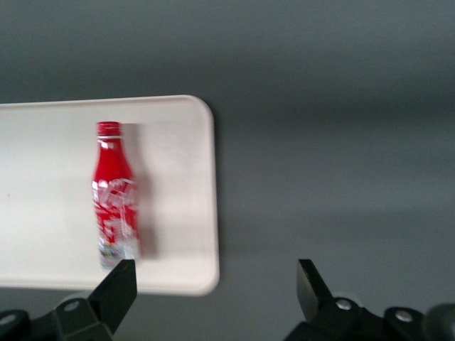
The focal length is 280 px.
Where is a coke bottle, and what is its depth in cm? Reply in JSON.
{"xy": [115, 204], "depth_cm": 34.5}
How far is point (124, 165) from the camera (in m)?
0.355
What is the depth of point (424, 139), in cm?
34.0
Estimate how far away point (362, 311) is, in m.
0.095
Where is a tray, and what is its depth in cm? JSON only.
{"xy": [193, 214], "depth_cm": 37.8}
